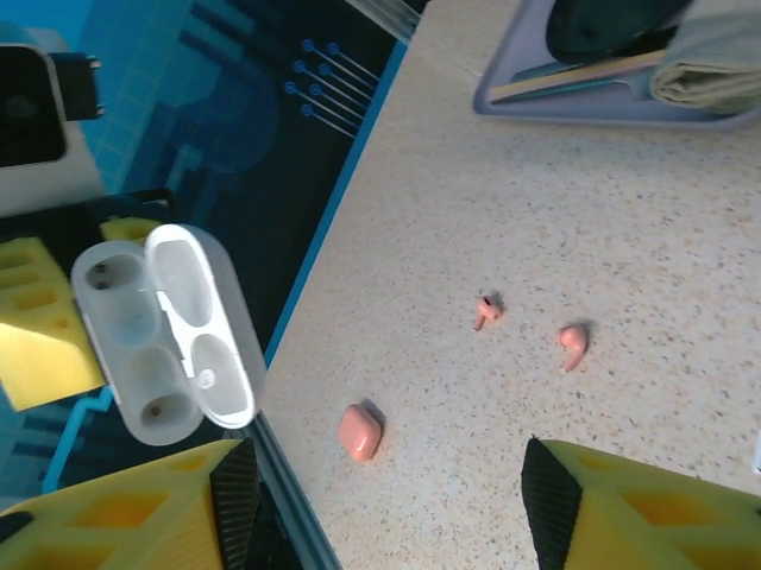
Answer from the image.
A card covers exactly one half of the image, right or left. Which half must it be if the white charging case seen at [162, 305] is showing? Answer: Right
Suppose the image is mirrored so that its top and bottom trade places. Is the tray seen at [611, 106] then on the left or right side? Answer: Right
